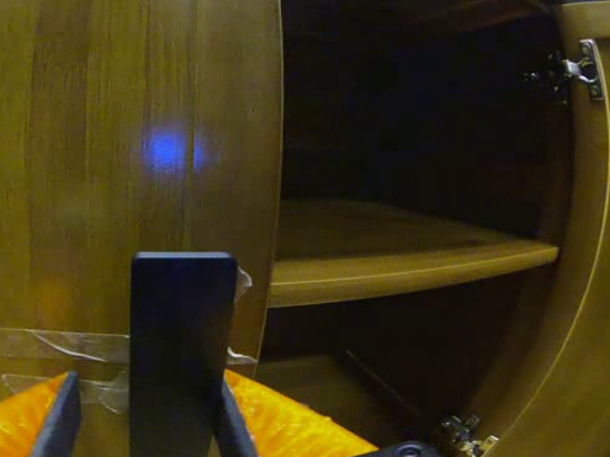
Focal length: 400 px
[request] Estimate the distance between the camera and the surface at x=132, y=208. Report lengths in metres. Number only.
[reply] 0.12
[request] Do you think the surface at x=399, y=36 or the surface at x=447, y=15 is closer to the camera?
[reply] surface at x=447, y=15
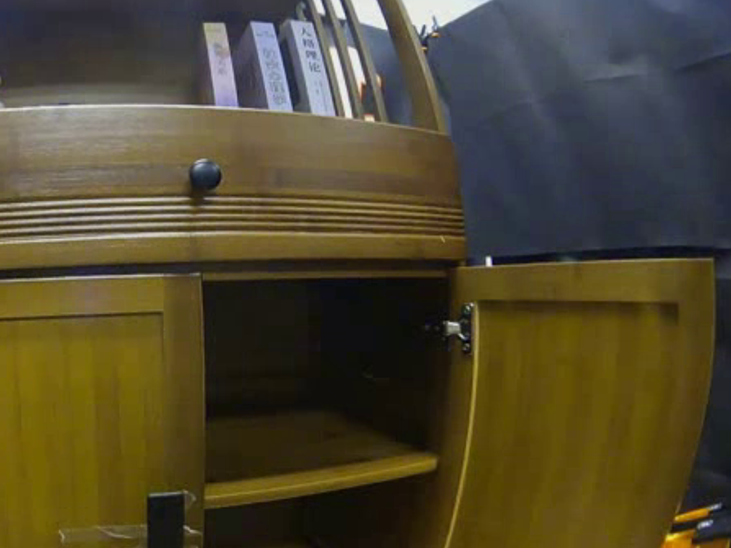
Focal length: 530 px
[request] Estimate the distance between the camera and the surface at x=156, y=357. Report lengths in metres. Number only.
[reply] 0.35
[request] Do you think the surface at x=537, y=169 or the surface at x=435, y=18 is closer to the camera?
[reply] surface at x=537, y=169
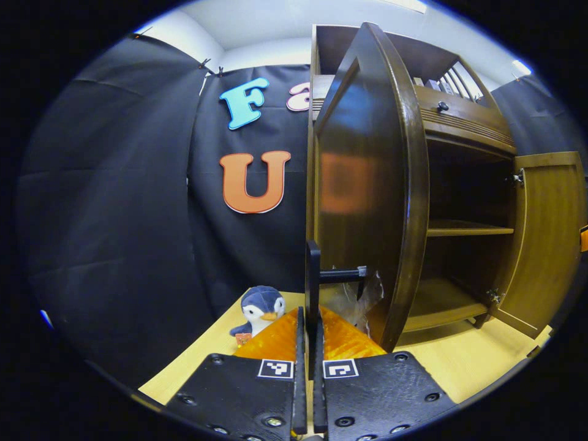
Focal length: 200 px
[request] Estimate the distance between the camera and the surface at x=402, y=85. Report lengths in metres. Number only.
[reply] 0.08
[request] Do you think the surface at x=286, y=344 or the surface at x=154, y=227 is closer to the camera?
[reply] surface at x=286, y=344
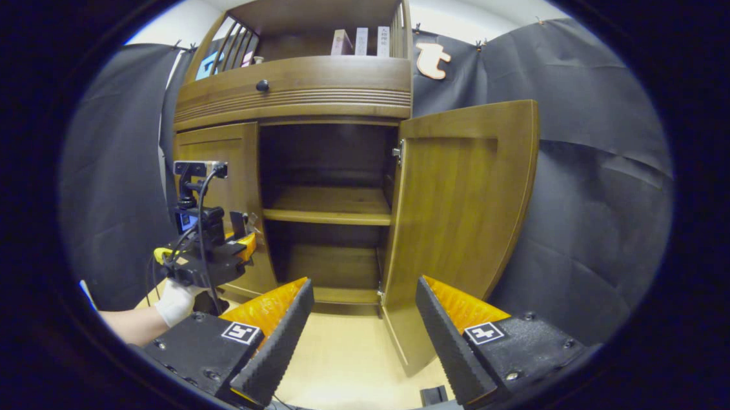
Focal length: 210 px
[request] Estimate the distance between the camera and the surface at x=408, y=251. Report lengths in metres. Number only.
[reply] 0.29
[request] Do you think the surface at x=354, y=353 or the surface at x=335, y=182 is closer to the camera?
[reply] surface at x=354, y=353
